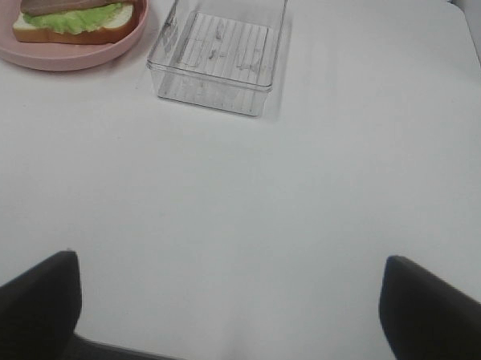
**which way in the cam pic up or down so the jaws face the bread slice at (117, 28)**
up

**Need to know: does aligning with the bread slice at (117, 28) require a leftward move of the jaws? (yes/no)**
yes

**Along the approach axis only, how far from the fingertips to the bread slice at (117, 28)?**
15.9 in

